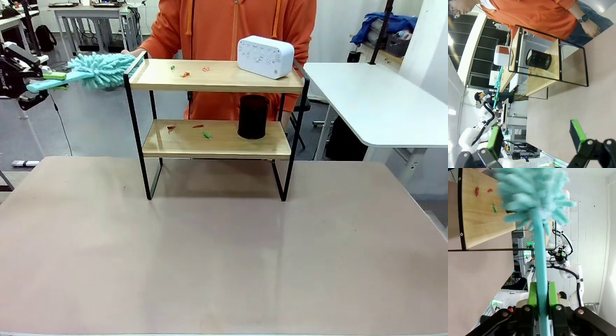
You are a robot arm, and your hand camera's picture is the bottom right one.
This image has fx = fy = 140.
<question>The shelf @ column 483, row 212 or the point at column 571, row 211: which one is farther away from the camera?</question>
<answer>the point at column 571, row 211</answer>
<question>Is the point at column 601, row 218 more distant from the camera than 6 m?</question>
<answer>no</answer>
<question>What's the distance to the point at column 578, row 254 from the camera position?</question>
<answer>3.66 m</answer>
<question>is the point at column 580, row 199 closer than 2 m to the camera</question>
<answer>no</answer>
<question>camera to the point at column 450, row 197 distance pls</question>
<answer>0.42 m</answer>
